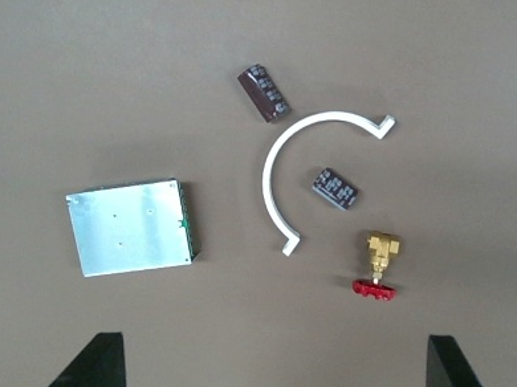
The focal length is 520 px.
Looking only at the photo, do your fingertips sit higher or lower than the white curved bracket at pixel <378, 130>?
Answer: Lower.
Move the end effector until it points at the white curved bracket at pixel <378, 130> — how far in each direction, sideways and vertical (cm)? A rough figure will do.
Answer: Right: 9 cm; up: 7 cm.
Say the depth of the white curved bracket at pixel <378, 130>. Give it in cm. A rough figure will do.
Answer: 57 cm.
